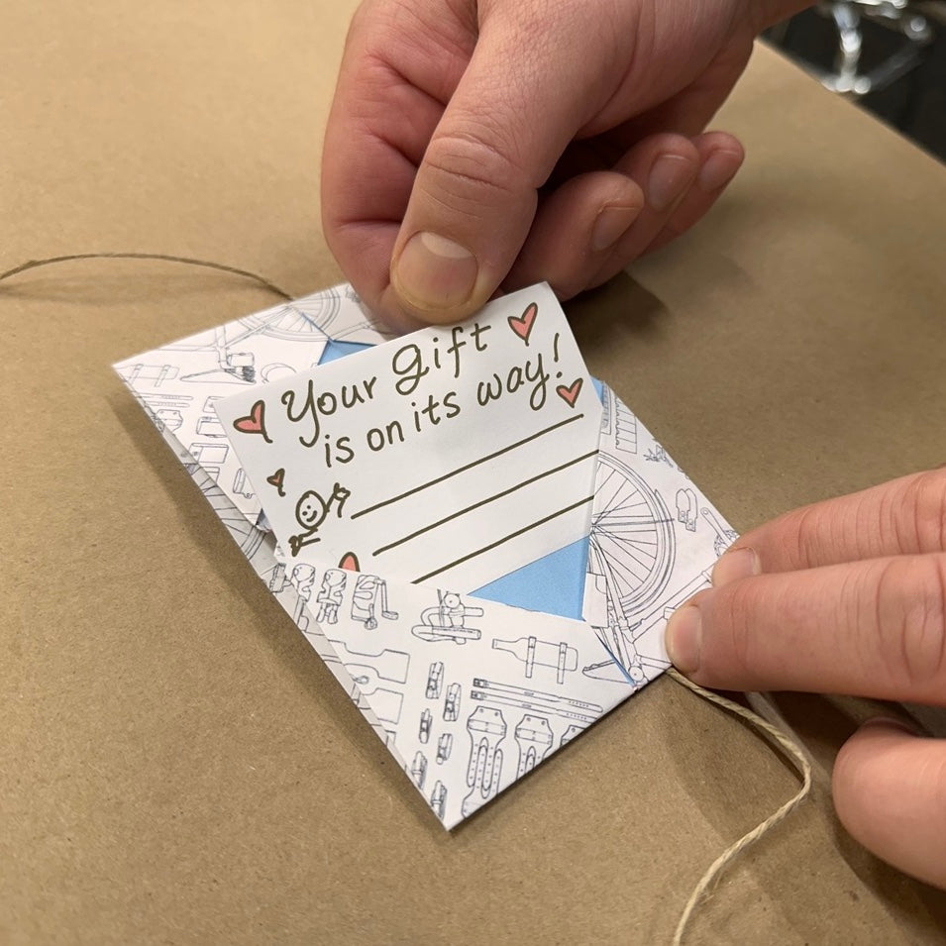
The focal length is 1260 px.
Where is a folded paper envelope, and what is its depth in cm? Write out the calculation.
Location: (443, 519)
Endpoints: (195, 336), (651, 678)
Apparent span = √((651 − 195)² + (678 − 336)²) = 570 px
Physical span ≈ 10.3 cm
Depth = focal length × physical span / apparent span = 1260 × 10.3 / 570 = 22.8 cm
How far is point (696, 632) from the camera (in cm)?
22.1
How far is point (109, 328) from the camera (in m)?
0.260
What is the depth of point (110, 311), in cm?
26.3
